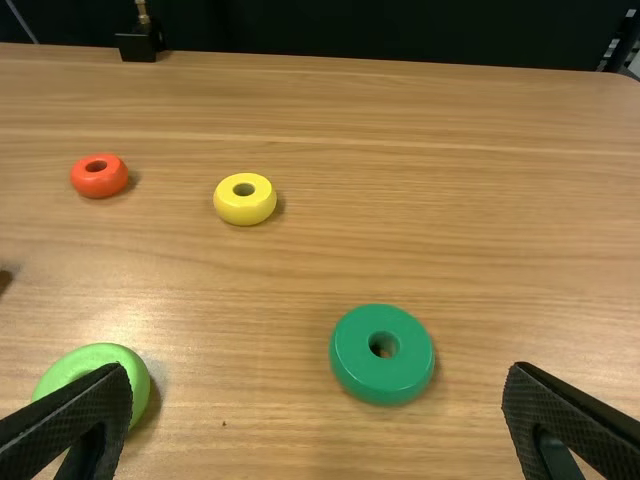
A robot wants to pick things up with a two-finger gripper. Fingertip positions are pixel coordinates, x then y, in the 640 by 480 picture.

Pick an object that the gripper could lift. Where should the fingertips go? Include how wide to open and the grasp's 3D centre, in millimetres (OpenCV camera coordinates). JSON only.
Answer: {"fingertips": [[61, 195], [142, 171]], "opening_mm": 65, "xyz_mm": [-177, -50, 324]}

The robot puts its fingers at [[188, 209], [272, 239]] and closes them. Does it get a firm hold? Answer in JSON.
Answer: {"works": false, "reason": "slips"}

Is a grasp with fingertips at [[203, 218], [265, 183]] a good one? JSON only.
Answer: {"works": true}

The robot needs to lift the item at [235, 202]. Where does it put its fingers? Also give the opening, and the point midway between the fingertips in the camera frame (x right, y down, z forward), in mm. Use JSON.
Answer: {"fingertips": [[201, 209], [289, 201]], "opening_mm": 69, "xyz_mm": [-53, -29, 310]}

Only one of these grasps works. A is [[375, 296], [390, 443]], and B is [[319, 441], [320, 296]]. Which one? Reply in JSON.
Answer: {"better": "A", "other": "slips"}

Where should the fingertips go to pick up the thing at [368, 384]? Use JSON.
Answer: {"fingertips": [[314, 336], [448, 386]]}

